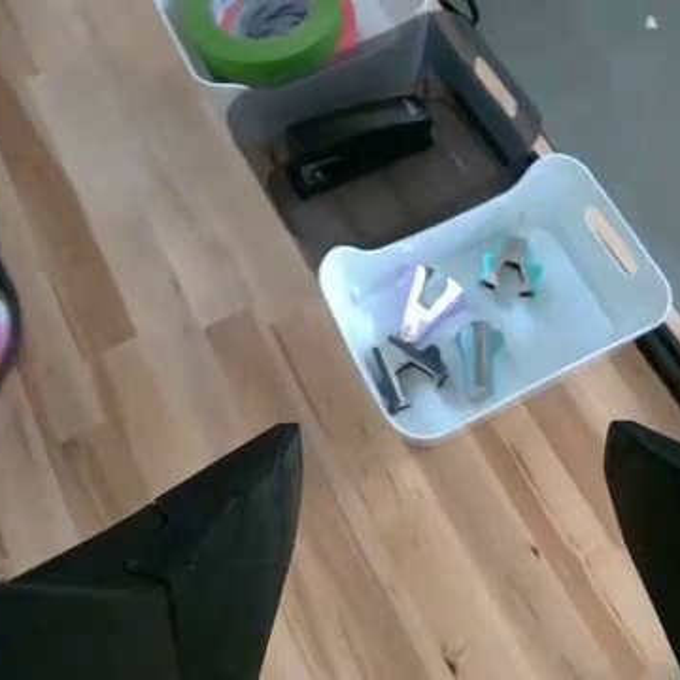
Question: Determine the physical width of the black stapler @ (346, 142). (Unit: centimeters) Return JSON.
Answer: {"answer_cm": 4.9}

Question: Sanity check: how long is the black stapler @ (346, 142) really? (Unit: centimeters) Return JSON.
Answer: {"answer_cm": 11.8}

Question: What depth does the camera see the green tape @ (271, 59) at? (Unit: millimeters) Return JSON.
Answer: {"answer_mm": 447}

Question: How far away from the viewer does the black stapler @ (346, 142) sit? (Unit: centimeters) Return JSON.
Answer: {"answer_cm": 46.2}

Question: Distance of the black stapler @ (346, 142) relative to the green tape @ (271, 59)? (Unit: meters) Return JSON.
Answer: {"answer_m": 0.080}

